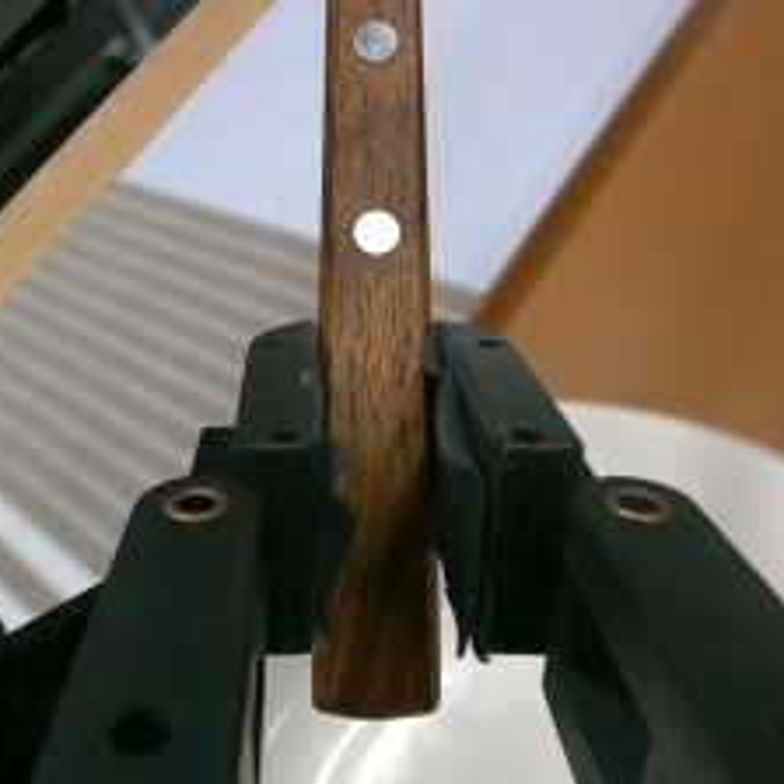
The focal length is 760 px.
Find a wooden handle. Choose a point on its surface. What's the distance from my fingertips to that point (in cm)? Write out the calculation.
Where the fingertips would meet: pixel (359, 387), depth ≈ 10.8 cm
Wooden handle: pixel (379, 649), depth ≈ 9.6 cm
Ahead = object depth - fingertip depth = 9.6 - 10.8 = -1.2 cm
Right of the fingertips ≈ 0.2 cm
Down from the fingertips ≈ 3.3 cm
Straight-line distance = sqrt(ahead^2 + right^2 + down^2) = sqrt((-1.2)^2 + 0.2^2 + 3.3^2) = 3.5 cm
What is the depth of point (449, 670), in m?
0.193
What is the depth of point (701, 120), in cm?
26.2
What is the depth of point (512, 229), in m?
0.272
